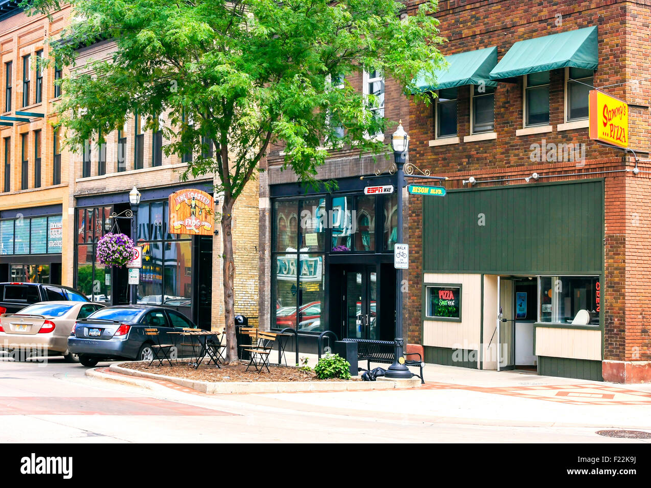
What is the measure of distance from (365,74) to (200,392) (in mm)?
11444

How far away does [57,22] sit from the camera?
35793 mm

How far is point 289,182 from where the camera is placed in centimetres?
2438

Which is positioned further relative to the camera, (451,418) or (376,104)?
(376,104)

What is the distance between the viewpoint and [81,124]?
56.5 feet

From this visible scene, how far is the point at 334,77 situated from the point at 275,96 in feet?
7.85

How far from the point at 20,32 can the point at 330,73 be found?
2586 centimetres

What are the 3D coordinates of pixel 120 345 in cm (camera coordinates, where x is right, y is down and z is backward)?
(-455, 226, -1772)

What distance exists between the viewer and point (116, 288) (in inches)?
1267

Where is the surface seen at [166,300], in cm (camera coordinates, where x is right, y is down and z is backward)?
(-575, 203, -2890)

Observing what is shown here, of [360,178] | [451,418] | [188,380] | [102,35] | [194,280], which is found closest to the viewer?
[451,418]

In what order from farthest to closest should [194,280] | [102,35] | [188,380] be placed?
[194,280]
[102,35]
[188,380]

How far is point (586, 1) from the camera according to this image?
17.6 metres

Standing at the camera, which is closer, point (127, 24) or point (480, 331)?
point (127, 24)

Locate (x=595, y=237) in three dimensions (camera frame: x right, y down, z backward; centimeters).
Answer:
(582, -15, -1718)

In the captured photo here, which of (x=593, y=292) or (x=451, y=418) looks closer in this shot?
(x=451, y=418)

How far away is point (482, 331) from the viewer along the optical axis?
19.4 meters

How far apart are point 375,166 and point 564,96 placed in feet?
18.7

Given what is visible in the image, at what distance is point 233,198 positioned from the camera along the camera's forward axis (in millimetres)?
17507

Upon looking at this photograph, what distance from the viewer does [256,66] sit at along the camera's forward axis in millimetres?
16036

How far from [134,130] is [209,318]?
8.41m

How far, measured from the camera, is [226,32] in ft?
56.8

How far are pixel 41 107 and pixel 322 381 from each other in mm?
27056
